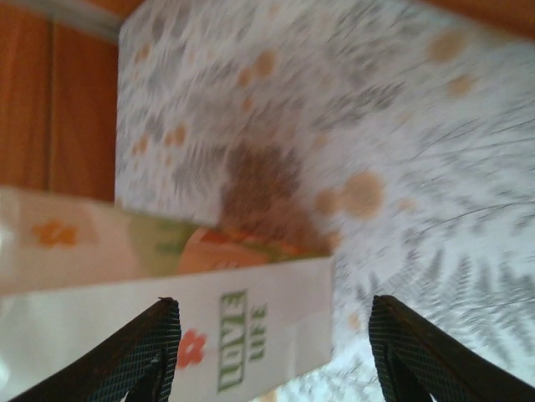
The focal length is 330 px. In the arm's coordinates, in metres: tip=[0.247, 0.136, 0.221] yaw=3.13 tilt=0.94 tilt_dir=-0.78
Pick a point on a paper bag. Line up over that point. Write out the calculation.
Paper bag: at (255, 320)
Going straight down, the gripper lands at: (470, 267)
Gap right in the image ≈ -0.131 m
Gap up in the image ≈ -0.040 m
Image right, in the arm's axes = (cos(yaw), sin(yaw)) = (cos(3.13), sin(3.13)) = (-1.000, 0.012)
Image up, in the arm's axes = (-sin(yaw), cos(yaw)) = (-0.012, -1.000)
Move = gap right × image right + gap up × image up = -0.131 × (-1.000, 0.012) + (-0.040) × (-0.012, -1.000) = (0.131, 0.038) m
Target = tip + move = (0.247, 0.136) + (0.131, 0.038) = (0.378, 0.174) m
Distance to move = √(0.131² + 0.038²) = 0.136 m
Already lined up (within 0.02 m)? 0.136 ≥ 0.02, so no
